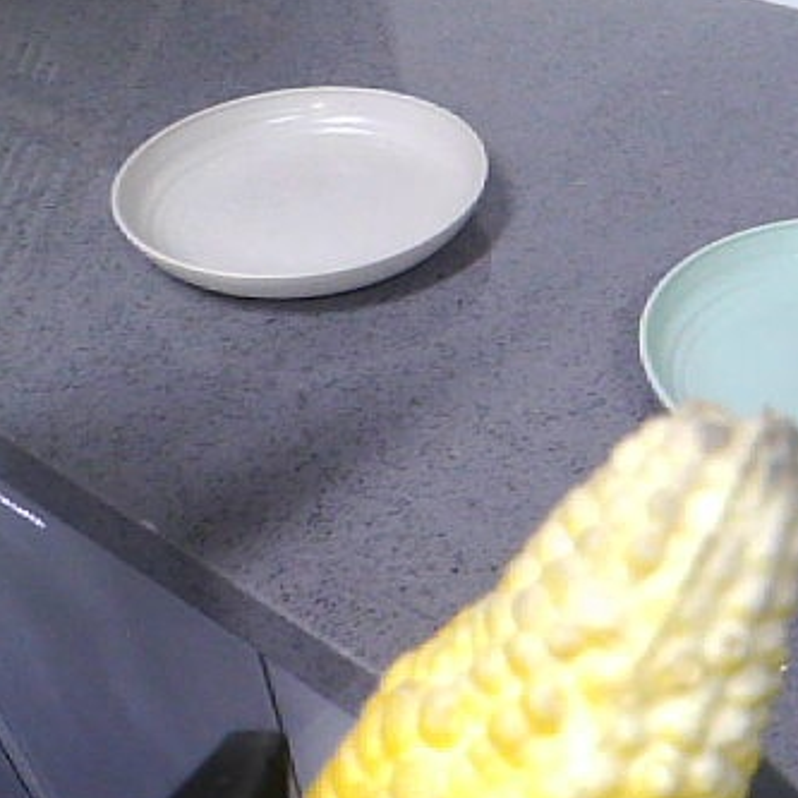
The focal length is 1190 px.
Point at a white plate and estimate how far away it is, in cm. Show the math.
Location: (317, 190)
Edges: (113, 191), (480, 191)
Size in pixels = 480 - 113 = 367 px
Physical size ≈ 19.8 cm
Distance from the camera = focal length * physical size / size in pixels = 1190 * 19.8 / 367 = 64.2 cm
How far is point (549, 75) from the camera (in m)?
0.757
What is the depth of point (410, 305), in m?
0.585
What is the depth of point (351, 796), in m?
0.097
